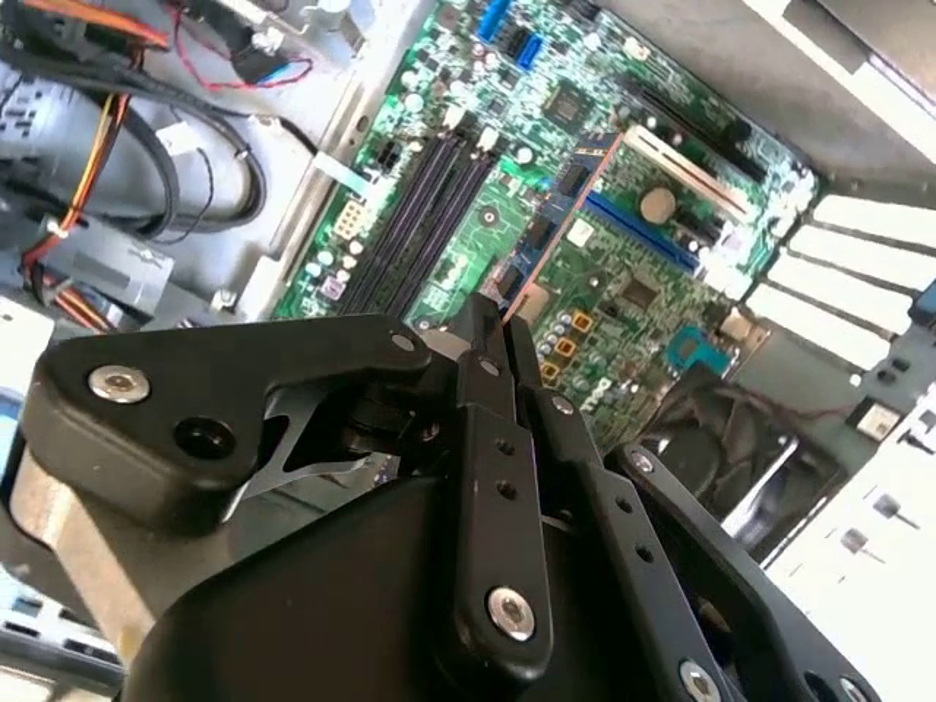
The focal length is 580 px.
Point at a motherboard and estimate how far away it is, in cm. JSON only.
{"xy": [528, 110], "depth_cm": 31.3}
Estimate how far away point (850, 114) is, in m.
0.254
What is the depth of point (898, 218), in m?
0.289
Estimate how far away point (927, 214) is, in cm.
27.4
